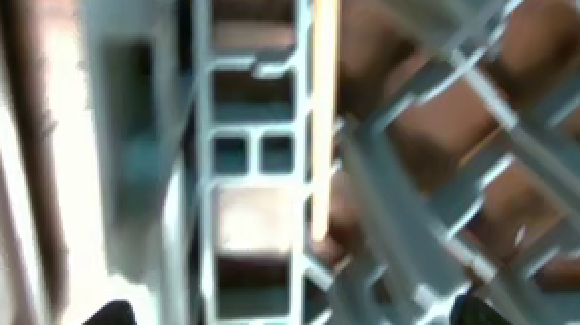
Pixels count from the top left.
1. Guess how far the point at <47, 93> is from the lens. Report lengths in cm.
~18.9 centimeters.
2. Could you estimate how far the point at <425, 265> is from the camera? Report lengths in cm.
~12.9 centimeters.
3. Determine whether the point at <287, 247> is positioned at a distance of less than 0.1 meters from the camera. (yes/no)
No.
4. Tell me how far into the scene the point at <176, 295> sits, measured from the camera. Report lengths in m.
~0.144 meters.
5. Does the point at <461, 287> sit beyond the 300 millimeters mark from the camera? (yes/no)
No.
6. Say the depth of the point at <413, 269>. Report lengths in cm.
~12.8 centimeters.
